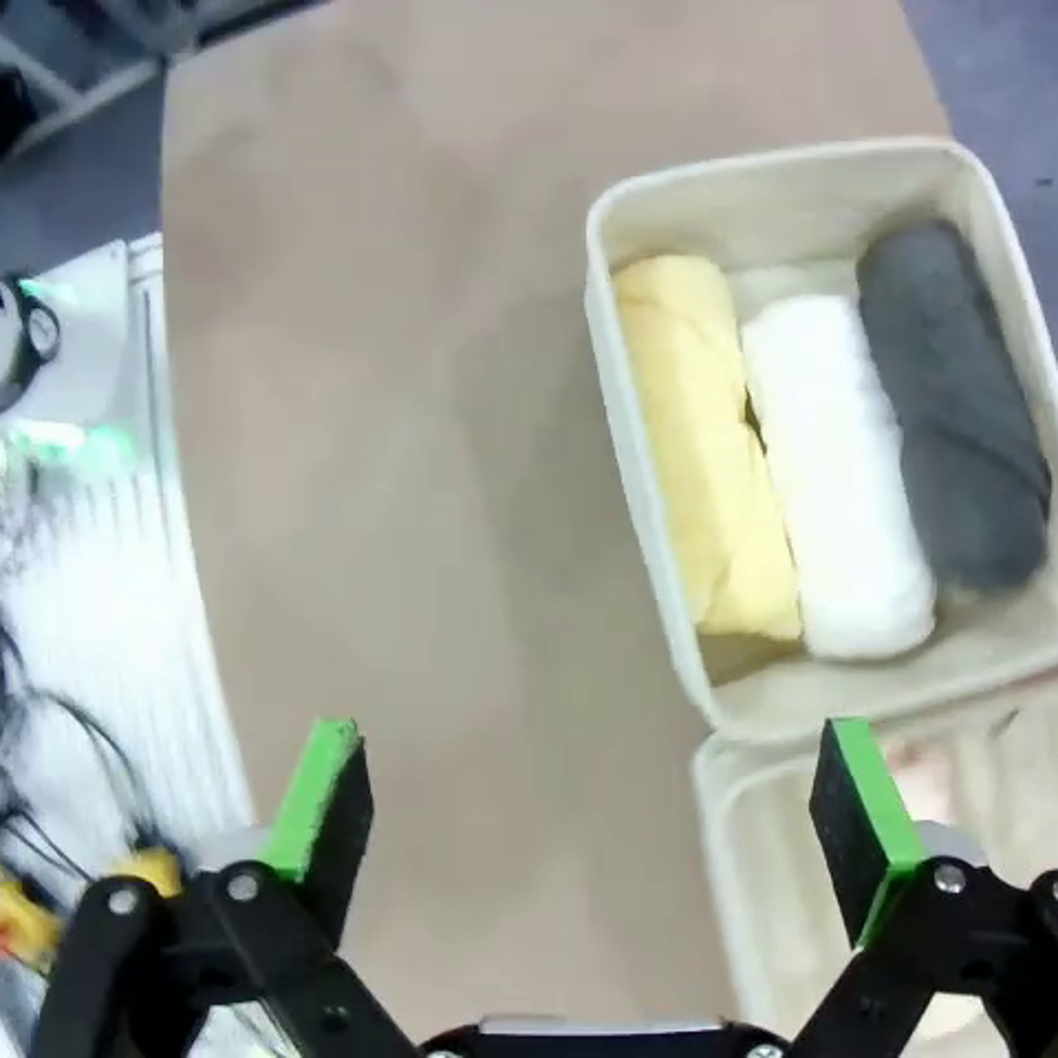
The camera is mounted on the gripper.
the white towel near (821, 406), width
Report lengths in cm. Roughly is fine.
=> 7cm
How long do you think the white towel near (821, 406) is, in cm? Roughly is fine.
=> 20cm
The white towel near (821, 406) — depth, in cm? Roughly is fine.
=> 42cm
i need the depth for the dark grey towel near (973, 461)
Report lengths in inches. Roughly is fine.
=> 15in
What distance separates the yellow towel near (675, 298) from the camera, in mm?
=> 424mm
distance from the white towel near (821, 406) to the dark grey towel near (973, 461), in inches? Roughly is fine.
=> 4in
